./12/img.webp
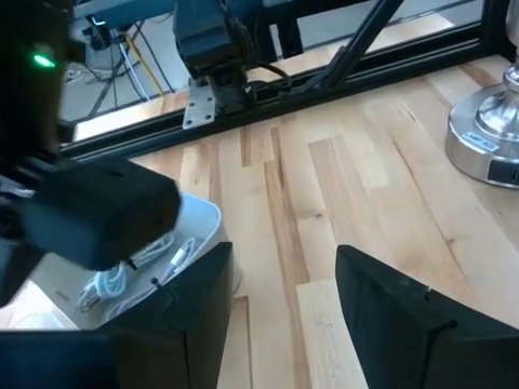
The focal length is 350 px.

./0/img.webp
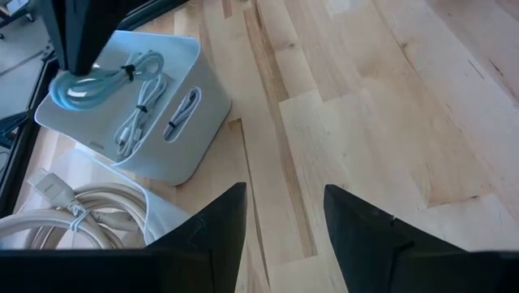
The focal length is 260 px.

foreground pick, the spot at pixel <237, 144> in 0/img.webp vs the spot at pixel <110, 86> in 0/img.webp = The spot at pixel <110, 86> in 0/img.webp.
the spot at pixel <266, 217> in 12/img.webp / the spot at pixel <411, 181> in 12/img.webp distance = 0.152 meters.
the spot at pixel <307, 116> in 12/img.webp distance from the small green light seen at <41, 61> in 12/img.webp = 0.385 meters.
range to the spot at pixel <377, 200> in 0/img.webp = 0.205 meters.
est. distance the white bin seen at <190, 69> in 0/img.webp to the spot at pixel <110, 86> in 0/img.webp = 0.071 meters.
